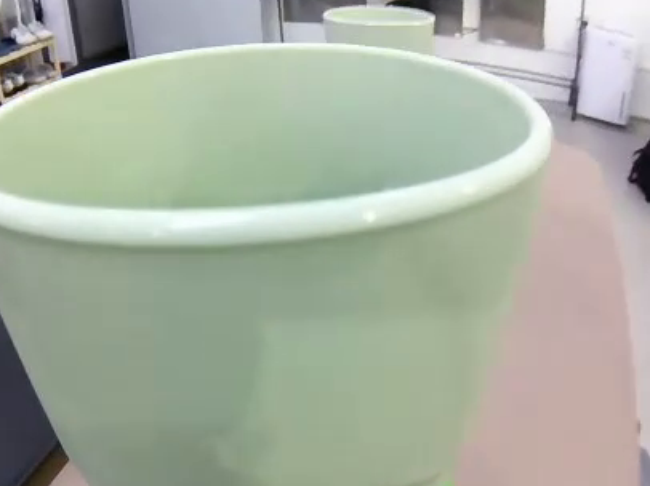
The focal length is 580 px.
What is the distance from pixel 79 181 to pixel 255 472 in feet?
0.199

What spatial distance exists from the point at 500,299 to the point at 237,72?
0.223 ft

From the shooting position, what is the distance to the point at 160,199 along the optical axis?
110 mm

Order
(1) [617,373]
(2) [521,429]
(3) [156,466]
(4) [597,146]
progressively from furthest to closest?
1. (4) [597,146]
2. (1) [617,373]
3. (2) [521,429]
4. (3) [156,466]

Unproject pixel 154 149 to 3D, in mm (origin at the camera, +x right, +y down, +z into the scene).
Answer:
(-32, -18, 107)

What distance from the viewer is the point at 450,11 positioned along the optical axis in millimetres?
3643

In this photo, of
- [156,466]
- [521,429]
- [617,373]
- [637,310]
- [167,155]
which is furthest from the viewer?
[637,310]

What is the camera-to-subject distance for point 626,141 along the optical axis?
123.12 inches

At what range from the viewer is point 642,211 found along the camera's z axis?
7.815ft

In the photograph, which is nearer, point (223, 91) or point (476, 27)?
point (223, 91)

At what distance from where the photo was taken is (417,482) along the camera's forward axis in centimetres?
8.0

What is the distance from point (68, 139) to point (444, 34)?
3.995m

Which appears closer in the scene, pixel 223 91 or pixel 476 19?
pixel 223 91

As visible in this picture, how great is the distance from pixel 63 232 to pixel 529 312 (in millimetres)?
362

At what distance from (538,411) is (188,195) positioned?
0.832 feet

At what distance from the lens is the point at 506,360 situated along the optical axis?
1.091 ft

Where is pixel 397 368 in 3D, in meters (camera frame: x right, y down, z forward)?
(0.008, 0.013, 0.062)

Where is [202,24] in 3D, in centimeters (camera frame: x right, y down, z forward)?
(-85.8, -162.4, 402.1)

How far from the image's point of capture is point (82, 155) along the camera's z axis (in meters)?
0.096

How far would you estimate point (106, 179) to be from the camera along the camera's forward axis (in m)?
0.101

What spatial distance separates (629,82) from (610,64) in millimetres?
164

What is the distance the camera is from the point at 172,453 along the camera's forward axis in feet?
0.208

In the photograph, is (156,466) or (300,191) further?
(300,191)
